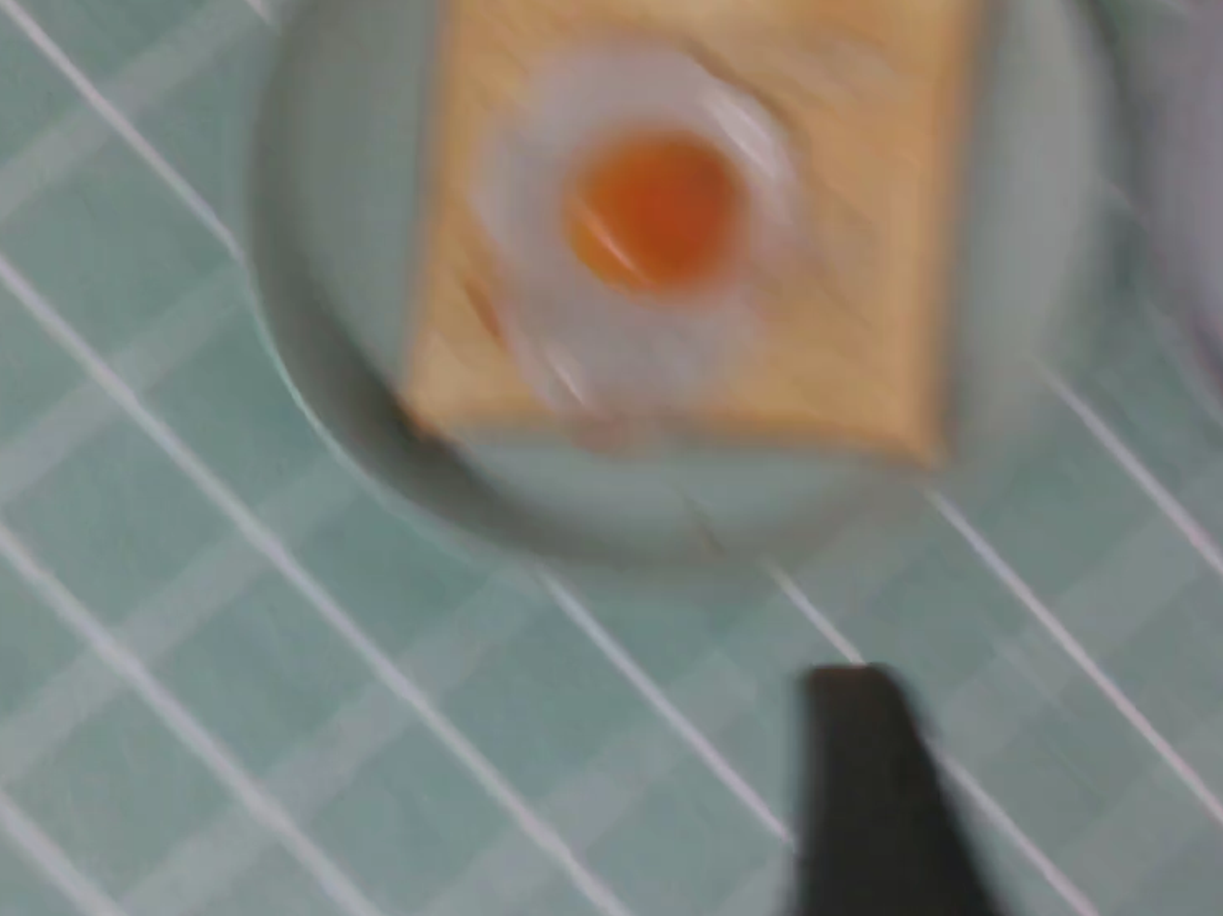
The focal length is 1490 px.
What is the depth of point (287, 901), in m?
0.332
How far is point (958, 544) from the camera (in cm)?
35.1
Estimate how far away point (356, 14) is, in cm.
33.2
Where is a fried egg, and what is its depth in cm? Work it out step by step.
Pixel: (638, 200)
Edge pixels: (554, 410), (698, 63)
Apparent size = sqrt((698 - 554)**2 + (410 - 63)**2) = 376 px
Real size ~ 8.0 cm
Distance = focal length * real size / apparent size = 1490 * 8.0 / 376 = 31.7 cm
